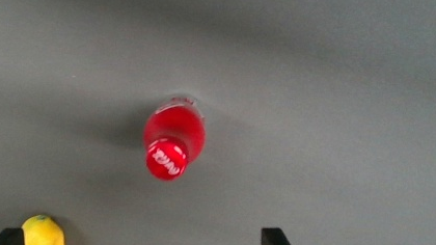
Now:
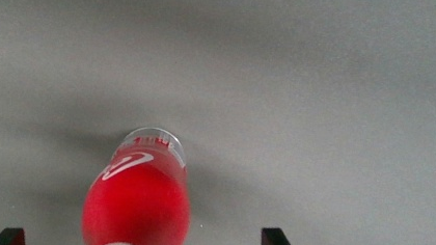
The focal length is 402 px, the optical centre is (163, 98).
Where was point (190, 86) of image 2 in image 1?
[208, 67]
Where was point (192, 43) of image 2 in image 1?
[210, 38]
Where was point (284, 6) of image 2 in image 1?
[274, 13]
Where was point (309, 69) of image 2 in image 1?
[291, 56]
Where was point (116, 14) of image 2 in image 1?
[159, 18]
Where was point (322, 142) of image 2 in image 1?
[299, 108]
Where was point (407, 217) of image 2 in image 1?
[359, 162]
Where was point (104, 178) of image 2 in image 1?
[156, 114]
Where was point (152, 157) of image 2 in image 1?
[183, 106]
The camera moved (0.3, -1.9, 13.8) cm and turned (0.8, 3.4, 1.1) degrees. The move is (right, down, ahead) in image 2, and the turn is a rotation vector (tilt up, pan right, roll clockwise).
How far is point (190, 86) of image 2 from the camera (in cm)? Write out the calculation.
Same point in image 1: (208, 67)
Lens distortion: small
Corrected for the turn = (208, 67) rotated by (-0.8, -3.4, -1.1) degrees = (183, 72)
Disparity in y = 72 − 86 = -14 px
Pixels from centre = 72 − 98 = -26 px
Depth = (focal length × move down − pixels from centre × move ahead) / disparity = (402 × (-1.9) − (-26) × 13.8) / (-14) = (-763.8 − (-358.8)) / (-14) = -405 / (-14) = 28.9 cm
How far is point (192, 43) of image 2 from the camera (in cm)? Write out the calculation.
Same point in image 1: (210, 38)
Lens distortion: small
Corrected for the turn = (210, 38) rotated by (-0.8, -3.4, -1.1) degrees = (185, 43)
Disparity in x = 185 − 192 = -7 px, too small to triangulate
Depth ≈ 28.6 cm
